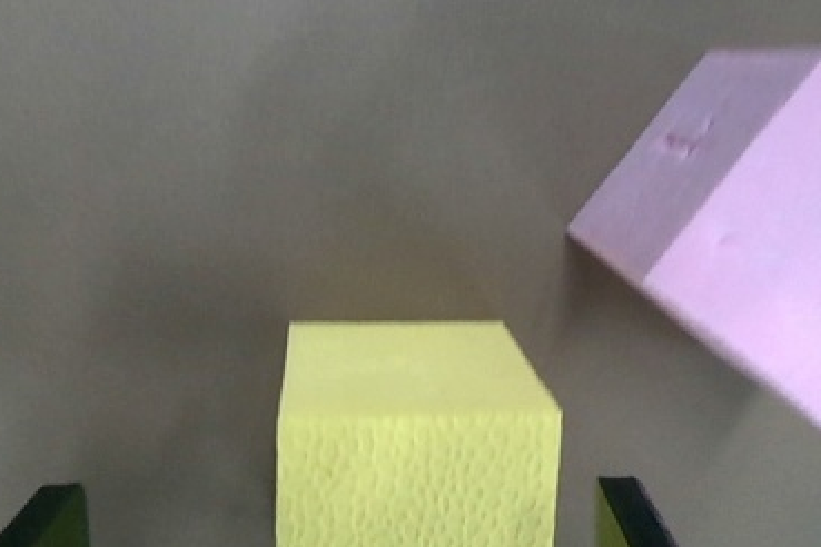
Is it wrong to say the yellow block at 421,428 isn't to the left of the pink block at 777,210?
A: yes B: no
A: yes

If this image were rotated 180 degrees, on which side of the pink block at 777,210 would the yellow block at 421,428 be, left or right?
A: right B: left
A: right

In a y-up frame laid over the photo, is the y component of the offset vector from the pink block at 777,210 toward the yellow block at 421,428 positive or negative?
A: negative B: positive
A: negative

